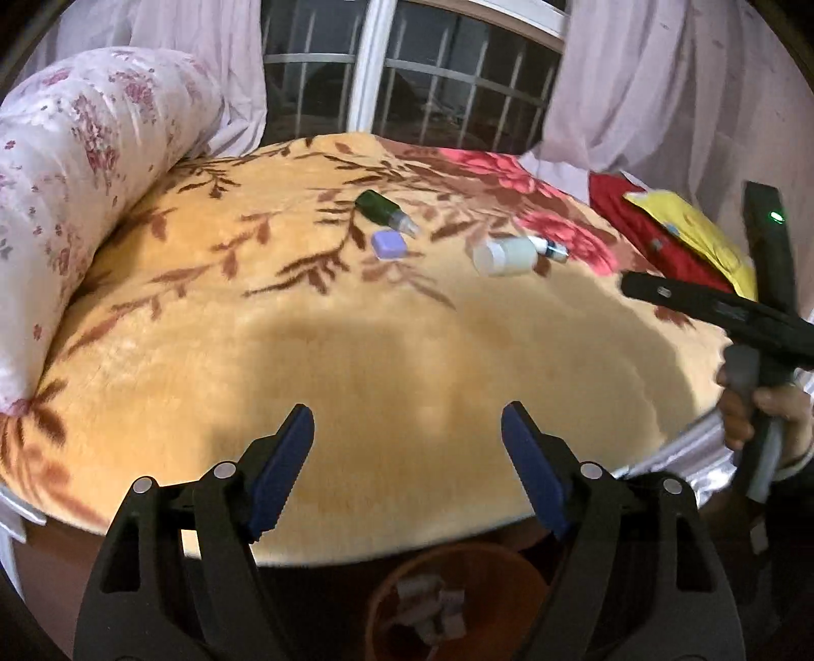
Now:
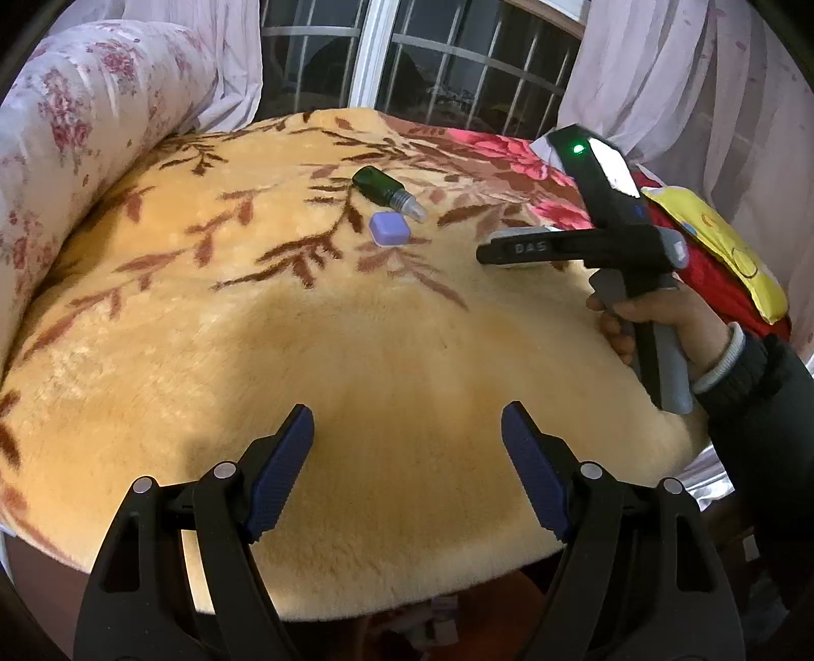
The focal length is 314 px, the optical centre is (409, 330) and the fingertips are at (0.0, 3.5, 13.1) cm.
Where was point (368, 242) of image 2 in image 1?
[371, 256]
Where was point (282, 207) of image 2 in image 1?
[295, 228]
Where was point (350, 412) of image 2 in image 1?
[358, 400]
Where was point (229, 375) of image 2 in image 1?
[261, 365]
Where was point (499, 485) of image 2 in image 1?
[489, 458]
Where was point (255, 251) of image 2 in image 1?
[274, 266]
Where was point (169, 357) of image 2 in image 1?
[212, 349]
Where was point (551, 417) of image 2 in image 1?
[536, 402]
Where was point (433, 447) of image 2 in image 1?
[430, 430]
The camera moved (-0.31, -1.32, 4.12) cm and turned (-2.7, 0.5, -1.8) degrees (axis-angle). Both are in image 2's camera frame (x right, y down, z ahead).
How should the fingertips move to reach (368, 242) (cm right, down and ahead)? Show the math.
In image 1: (371, 256)
Lens distortion: small
Corrected for the turn = (371, 256) rotated by (2.7, -0.5, 1.8) degrees = (370, 239)
Shift in y = 239 - 242 = -3 px, too small to triangulate
Depth ≈ 25.8 cm
Right of the camera ≈ -3.4 cm
Down from the camera ≈ -7.5 cm
From the fingertips = (right, down, depth) - fingertips = (-3.4, -7.5, 25.8) - (0.0, 3.5, 13.1) = (-3.4, -11.0, 12.7) cm
Between the fingers? no
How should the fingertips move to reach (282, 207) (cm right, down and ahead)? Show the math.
In image 1: (295, 228)
Lens distortion: too large to triangulate
Depth ≈ 25.4 cm
Right of the camera ≈ -11.6 cm
Down from the camera ≈ -11.2 cm
From the fingertips = (right, down, depth) - fingertips = (-11.6, -11.2, 25.4) - (0.0, 3.5, 13.1) = (-11.6, -14.7, 12.3) cm
Between the fingers? no
